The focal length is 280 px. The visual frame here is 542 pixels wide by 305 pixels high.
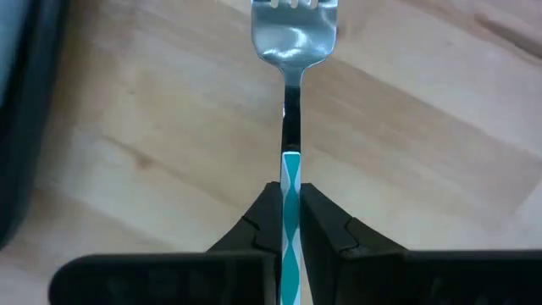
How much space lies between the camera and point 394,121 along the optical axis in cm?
13.4

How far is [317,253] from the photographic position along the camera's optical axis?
2.89 inches

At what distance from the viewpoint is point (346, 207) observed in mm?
148

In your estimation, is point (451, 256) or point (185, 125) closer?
point (451, 256)

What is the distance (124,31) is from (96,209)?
104mm

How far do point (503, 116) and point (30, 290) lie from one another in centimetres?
30.4

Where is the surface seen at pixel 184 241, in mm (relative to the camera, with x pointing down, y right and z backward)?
(53, -51, -165)

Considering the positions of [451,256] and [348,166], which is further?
[348,166]

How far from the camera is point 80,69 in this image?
14.3cm

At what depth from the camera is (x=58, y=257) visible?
17.9 centimetres

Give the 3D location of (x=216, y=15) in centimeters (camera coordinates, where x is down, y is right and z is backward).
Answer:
(-6.4, -2.5, -12.9)

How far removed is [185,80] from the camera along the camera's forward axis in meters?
0.139

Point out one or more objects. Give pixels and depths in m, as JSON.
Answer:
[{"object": "fork", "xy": [292, 77], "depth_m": 0.094}]

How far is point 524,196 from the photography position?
13.7 centimetres

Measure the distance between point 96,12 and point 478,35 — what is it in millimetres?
178

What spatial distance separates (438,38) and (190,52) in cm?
11.5

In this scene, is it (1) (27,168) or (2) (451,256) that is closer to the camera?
(2) (451,256)

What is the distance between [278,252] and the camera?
66 mm
